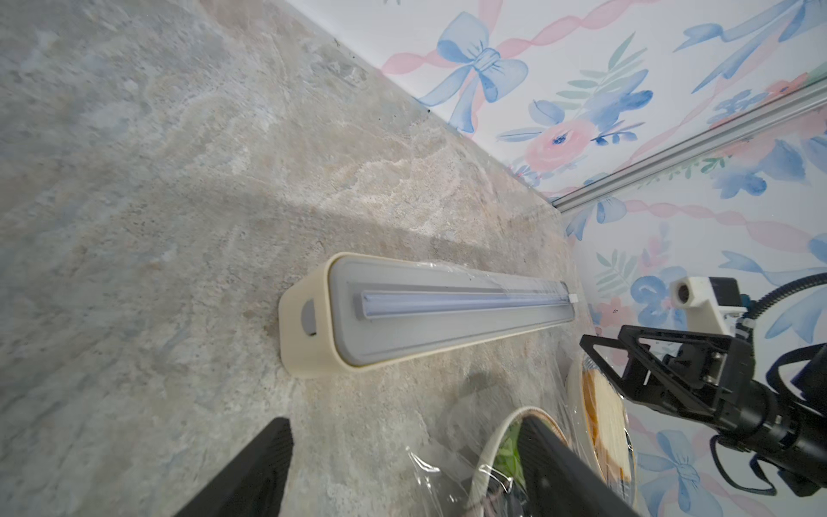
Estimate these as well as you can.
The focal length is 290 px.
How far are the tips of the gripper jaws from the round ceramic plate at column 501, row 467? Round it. The distance from the fingertips to the round ceramic plate at column 501, row 467 is 17 cm.
